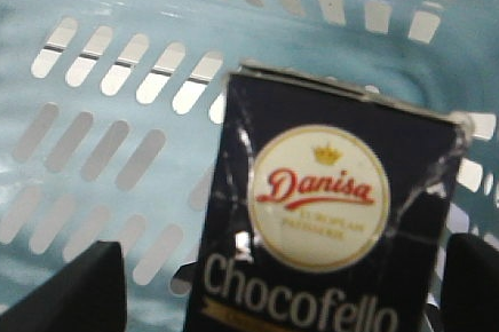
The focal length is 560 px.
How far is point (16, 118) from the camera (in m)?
0.27
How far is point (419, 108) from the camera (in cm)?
8.7
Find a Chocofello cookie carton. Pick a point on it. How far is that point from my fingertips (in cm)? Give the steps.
Where the fingertips would meet: pixel (283, 281), depth ≈ 12.0 cm
Chocofello cookie carton: pixel (334, 180), depth ≈ 9.1 cm
Forward = object depth - fingertip depth = 9.1 - 12.0 = -2.9 cm
Right of the fingertips ≈ 0.8 cm
Down from the fingertips ≈ -2.4 cm
Total distance = sqrt(forward^2 + right^2 + down^2) = sqrt((-2.9)^2 + 0.8^2 + (-2.4)^2) = 3.8 cm
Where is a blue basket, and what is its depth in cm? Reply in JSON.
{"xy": [88, 13], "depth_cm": 25.7}
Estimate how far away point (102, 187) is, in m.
0.26
